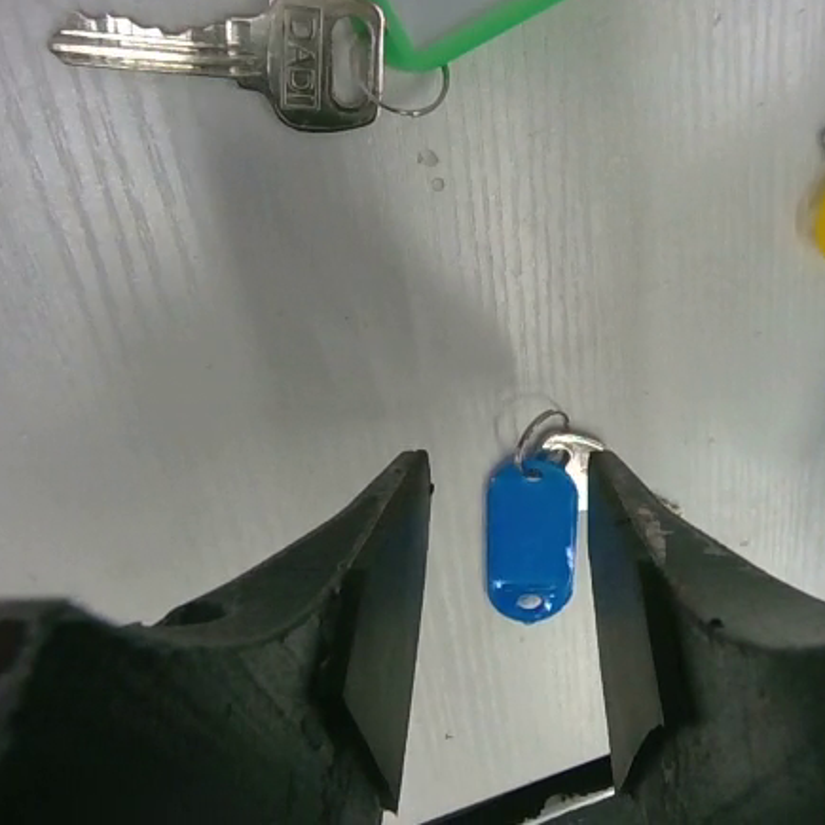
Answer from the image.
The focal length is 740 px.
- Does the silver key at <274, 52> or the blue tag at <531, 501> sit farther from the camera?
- The blue tag.
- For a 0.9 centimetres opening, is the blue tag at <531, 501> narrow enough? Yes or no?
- No.
